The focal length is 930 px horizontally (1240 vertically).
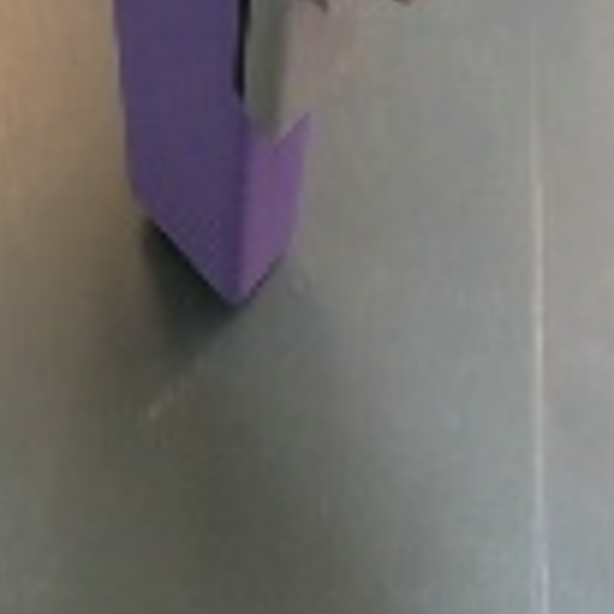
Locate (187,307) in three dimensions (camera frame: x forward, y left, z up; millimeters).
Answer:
(196, 25, 0)

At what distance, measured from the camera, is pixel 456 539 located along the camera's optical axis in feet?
0.618

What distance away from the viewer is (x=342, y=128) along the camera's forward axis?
0.217 meters

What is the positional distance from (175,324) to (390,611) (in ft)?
0.193

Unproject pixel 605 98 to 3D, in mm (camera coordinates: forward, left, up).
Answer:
(230, -69, 38)

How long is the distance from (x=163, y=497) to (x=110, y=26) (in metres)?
0.088

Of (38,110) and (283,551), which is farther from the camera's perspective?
(38,110)

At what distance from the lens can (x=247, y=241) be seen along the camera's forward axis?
188 millimetres

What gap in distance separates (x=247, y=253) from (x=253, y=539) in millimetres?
42

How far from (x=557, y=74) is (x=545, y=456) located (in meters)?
0.073

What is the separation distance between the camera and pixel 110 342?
19.1cm

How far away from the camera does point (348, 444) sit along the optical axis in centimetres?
19.2

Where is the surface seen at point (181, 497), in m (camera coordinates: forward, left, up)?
(0.183, 0.025, -0.027)

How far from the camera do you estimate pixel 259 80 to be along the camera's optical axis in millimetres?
147

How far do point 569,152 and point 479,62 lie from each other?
2.6 centimetres

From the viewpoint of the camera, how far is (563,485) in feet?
0.641

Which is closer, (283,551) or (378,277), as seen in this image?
(283,551)

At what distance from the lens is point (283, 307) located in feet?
0.655

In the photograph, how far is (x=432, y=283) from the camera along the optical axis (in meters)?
0.207
